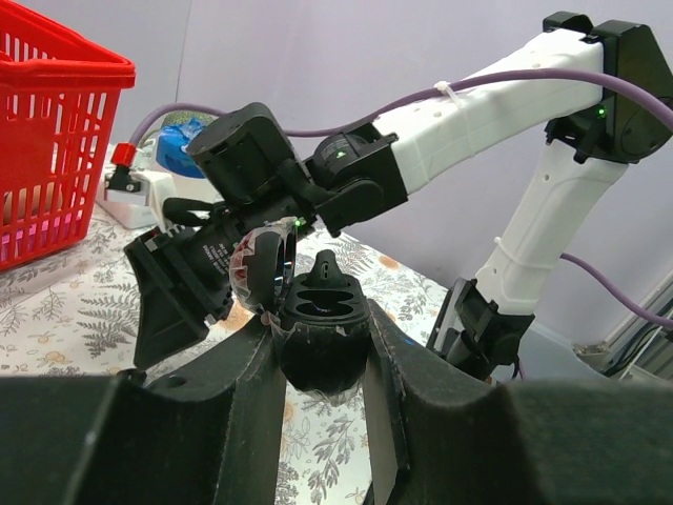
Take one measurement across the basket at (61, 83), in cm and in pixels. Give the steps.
Physical span ~ 25.2 cm
Edge pixels: (67, 28), (67, 245)
Span in pixels = 245 - 28 = 217 px
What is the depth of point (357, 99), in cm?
77.9
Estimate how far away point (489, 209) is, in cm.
75.6
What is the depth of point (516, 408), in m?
0.03
